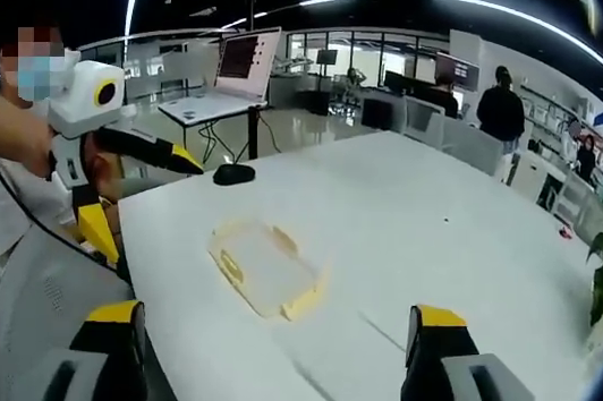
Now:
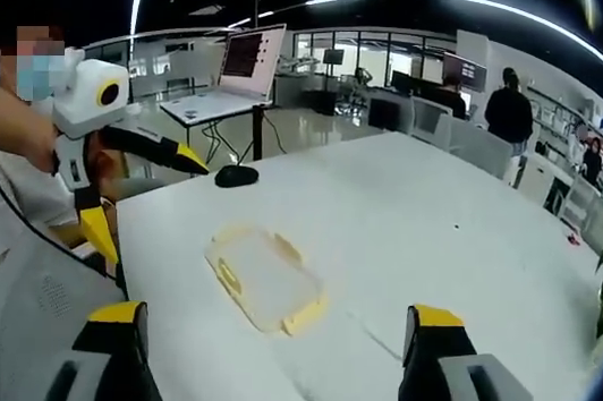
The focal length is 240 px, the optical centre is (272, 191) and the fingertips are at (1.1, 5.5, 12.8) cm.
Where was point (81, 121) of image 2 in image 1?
[77, 120]
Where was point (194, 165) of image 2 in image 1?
[189, 166]
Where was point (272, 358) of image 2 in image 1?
[273, 342]
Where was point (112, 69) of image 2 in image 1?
[109, 70]
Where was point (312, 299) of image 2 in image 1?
[309, 287]
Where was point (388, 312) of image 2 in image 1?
[384, 300]
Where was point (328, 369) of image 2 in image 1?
[327, 352]
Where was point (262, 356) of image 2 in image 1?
[263, 339]
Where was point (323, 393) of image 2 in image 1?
[323, 373]
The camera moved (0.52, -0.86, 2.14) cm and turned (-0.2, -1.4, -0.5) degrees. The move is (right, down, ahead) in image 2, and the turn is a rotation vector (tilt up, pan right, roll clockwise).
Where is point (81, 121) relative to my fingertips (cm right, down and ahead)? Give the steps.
In image 1: (77, 120)
Lens distortion: too large to triangulate
Estimated depth ≈ 15.9 cm
Right of the camera ≈ -17.4 cm
Down from the camera ≈ -6.3 cm
From the fingertips = (right, down, depth) - fingertips = (-17.4, -6.3, 15.9) - (1.1, 5.5, 12.8) = (-18.5, -11.8, 3.1) cm
Between the fingers? no
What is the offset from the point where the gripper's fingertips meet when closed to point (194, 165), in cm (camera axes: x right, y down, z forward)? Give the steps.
In image 1: (189, 166)
Lens distortion: small
Corrected for the turn = (189, 166) rotated by (0.2, 1.4, 0.5) degrees = (196, 165)
Disparity in x = 196 - 194 = 2 px, too small to triangulate
Estimated depth ≈ 27.3 cm
Right of the camera ≈ -9.2 cm
Down from the camera ≈ -3.0 cm
From the fingertips = (right, down, depth) - fingertips = (-9.2, -3.0, 27.3) - (1.1, 5.5, 12.8) = (-10.3, -8.5, 14.5) cm
Between the fingers? no
